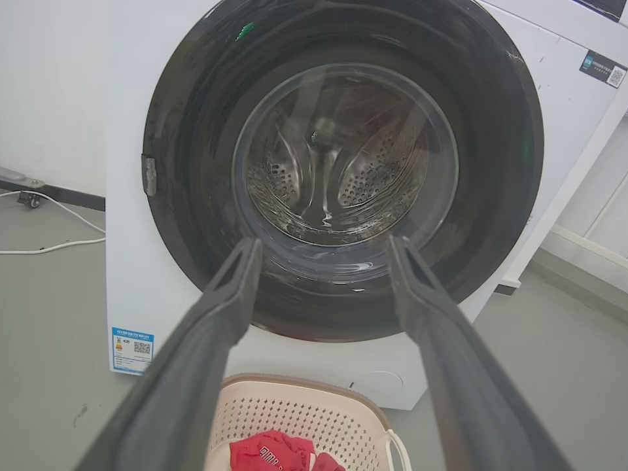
### Please tell me the depth of the door at (x=189, y=130) as seen from the camera. Answer in inches. Just the number.
15

### From this vantage point, how far off is the surface at (x=596, y=322) (inches)? Just the number.
52

### Estimate how far the door at (x=189, y=130) lies from the surface at (x=373, y=430) in the physical scene. Answer in inches. Just the number.
21

### Is the surface at (x=222, y=50) or the surface at (x=423, y=423) the nearer one?
surface at (x=222, y=50)

### how far is the surface at (x=377, y=437) from the surface at (x=596, y=322) in real life
Answer in inches. Just the number.
54

